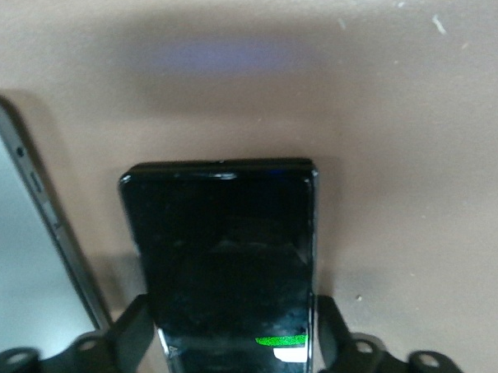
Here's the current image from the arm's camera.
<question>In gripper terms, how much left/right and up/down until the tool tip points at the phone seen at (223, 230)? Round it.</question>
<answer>Left: 0 cm, then up: 5 cm</answer>
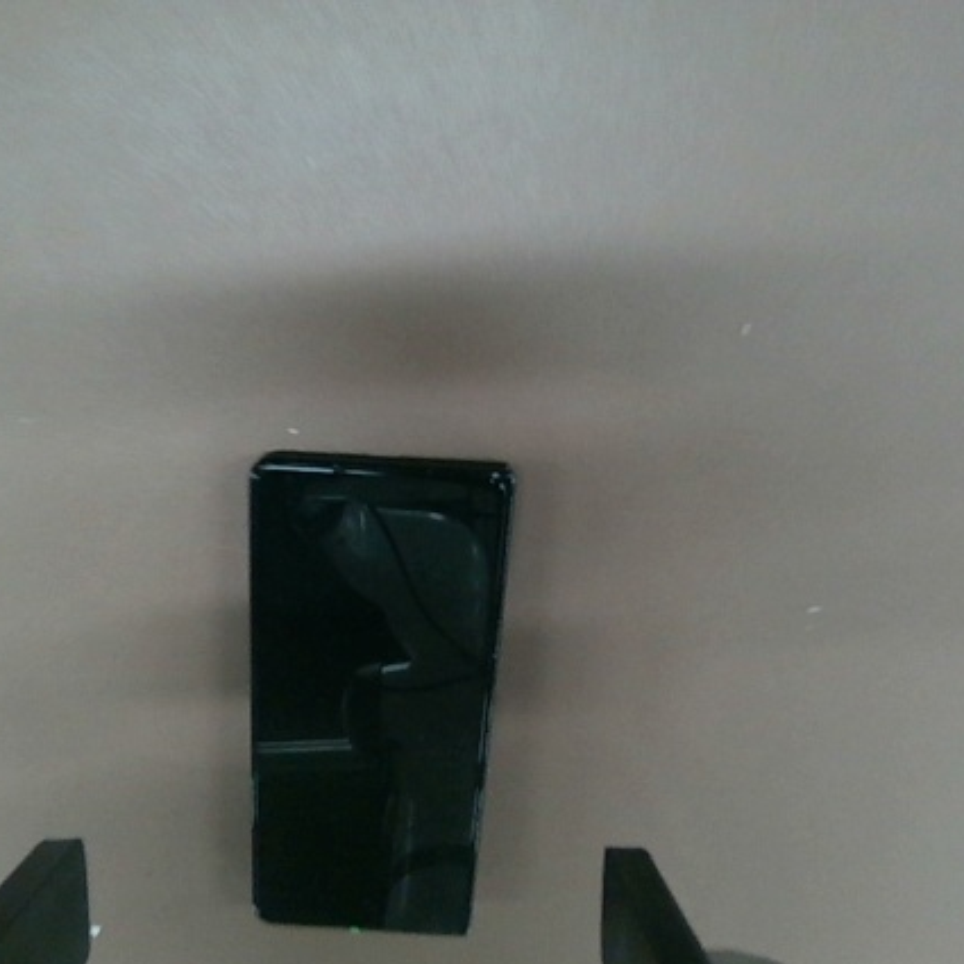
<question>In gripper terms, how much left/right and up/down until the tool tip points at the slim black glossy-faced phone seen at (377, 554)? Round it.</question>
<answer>Right: 0 cm, then up: 5 cm</answer>
